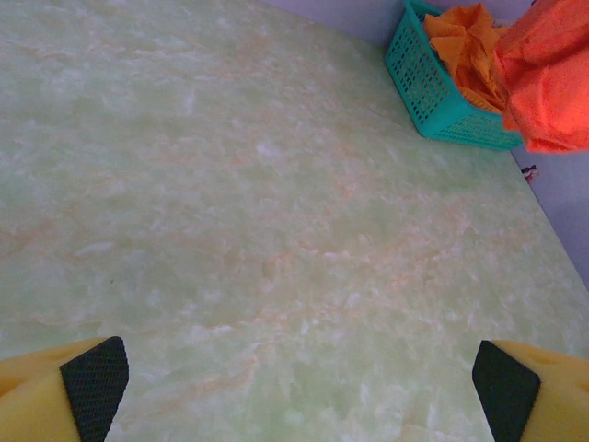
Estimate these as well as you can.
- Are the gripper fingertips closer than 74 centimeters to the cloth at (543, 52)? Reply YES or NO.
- YES
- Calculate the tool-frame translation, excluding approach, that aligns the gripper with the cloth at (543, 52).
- 23.6 centimeters right, 4.5 centimeters up
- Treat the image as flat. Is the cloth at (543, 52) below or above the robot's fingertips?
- above
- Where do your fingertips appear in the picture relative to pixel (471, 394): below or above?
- above
